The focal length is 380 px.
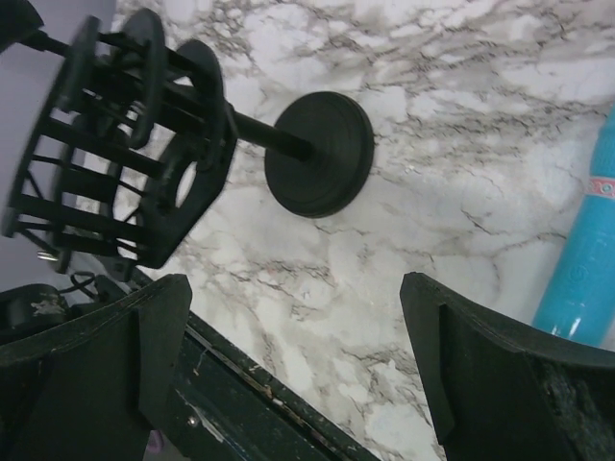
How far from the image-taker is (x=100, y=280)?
0.56 meters

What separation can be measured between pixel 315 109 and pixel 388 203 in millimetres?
104

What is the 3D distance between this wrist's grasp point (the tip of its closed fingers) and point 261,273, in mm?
225

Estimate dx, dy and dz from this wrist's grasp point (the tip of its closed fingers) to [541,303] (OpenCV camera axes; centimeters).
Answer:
(13.5, 2.0, 5.9)

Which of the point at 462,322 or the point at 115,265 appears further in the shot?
the point at 115,265

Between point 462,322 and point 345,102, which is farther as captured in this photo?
point 345,102

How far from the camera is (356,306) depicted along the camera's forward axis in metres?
0.30

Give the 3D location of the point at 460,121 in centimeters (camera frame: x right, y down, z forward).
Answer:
(10.5, -7.7, 26.1)

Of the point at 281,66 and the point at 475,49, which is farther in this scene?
the point at 281,66

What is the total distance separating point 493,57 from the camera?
250mm

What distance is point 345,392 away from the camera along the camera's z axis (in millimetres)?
306

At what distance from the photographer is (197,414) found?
1.361 ft

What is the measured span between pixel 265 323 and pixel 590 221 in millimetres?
271

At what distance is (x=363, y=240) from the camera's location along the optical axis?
303mm

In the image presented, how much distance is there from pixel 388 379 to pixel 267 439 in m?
0.15

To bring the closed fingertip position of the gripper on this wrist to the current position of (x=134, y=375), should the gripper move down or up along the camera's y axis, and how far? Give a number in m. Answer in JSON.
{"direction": "down", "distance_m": 0.019}

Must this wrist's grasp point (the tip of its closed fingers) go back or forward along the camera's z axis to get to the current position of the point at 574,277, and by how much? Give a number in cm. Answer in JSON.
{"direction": "forward", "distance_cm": 4.1}

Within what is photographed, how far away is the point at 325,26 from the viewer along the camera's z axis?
13.34 inches

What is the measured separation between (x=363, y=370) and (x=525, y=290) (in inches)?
5.24

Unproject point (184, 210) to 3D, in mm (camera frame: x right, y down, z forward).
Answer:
(-53, -9, 159)

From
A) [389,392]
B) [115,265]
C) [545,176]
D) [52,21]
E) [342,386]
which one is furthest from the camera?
[52,21]

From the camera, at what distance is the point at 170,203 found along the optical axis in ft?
0.59

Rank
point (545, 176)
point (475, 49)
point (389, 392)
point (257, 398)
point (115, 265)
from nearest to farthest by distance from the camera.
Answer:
point (115, 265), point (545, 176), point (475, 49), point (389, 392), point (257, 398)

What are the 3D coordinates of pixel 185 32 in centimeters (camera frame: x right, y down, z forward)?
(-15.7, -25.4, 47.3)

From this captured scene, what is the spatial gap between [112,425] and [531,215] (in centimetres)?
24.0

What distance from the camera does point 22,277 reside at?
2.204 ft

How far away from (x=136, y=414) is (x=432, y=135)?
249 millimetres
